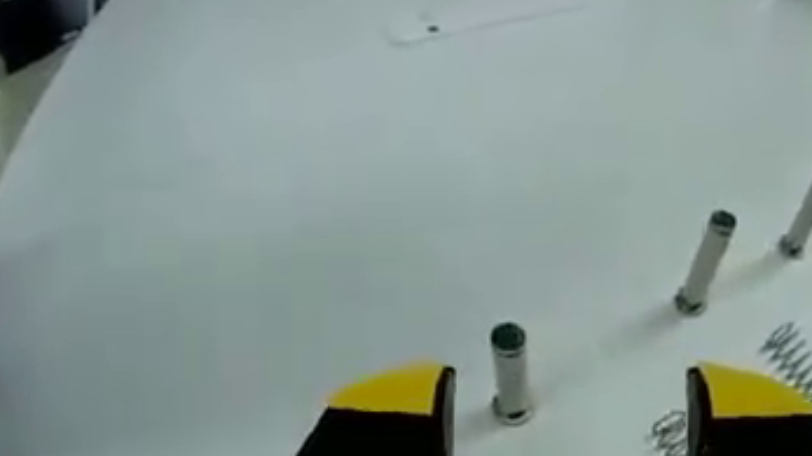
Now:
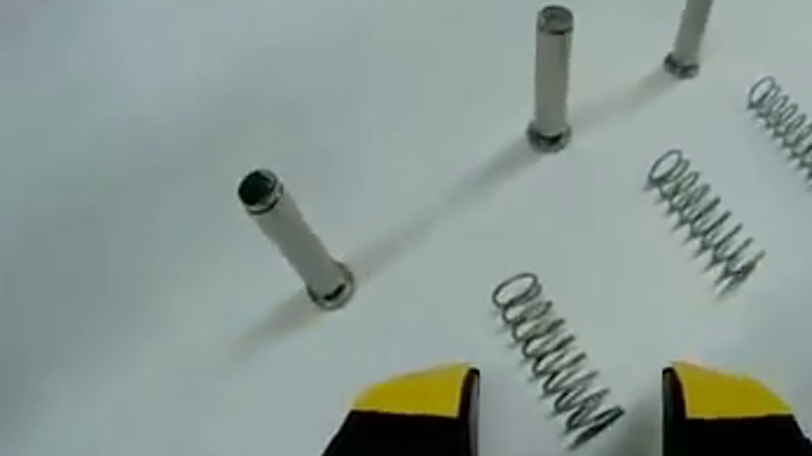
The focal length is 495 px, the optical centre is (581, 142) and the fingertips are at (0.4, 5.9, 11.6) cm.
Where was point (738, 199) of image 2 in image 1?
out of view
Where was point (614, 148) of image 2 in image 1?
[740, 316]
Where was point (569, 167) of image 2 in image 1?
[706, 329]
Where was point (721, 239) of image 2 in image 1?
out of view
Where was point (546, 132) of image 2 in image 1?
[691, 300]
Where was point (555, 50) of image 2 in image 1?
[718, 246]
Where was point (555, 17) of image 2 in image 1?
[723, 221]
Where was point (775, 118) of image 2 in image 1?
out of view
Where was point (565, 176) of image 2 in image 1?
[703, 337]
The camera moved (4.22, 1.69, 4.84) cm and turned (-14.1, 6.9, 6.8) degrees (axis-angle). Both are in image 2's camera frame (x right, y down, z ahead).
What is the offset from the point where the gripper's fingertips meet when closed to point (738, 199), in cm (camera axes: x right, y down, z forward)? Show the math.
In image 1: out of view, so can't triangulate
Depth ≈ 18.2 cm
Right of the camera ≈ 6.0 cm
Down from the camera ≈ 2.2 cm
From the fingertips = (right, down, depth) − fingertips = (6.0, 2.2, 18.2) − (0.4, 5.9, 11.6) = (5.6, -3.7, 6.6) cm
Between the fingers? no
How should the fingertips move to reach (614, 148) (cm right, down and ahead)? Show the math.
In image 1: (740, 316)
Lens distortion: too large to triangulate
Depth ≈ 19.4 cm
Right of the camera = (x − centre x) × depth / focal length = (614 − 581) × 19.4 / 495 = 1.3 cm
Down from the camera = (y − centre y) × depth / focal length = (148 − 142) × 19.4 / 495 = 0.2 cm
From the fingertips = (right, down, depth) − fingertips = (1.3, 0.2, 19.4) − (0.4, 5.9, 11.6) = (0.9, -5.7, 7.8) cm
Between the fingers? no
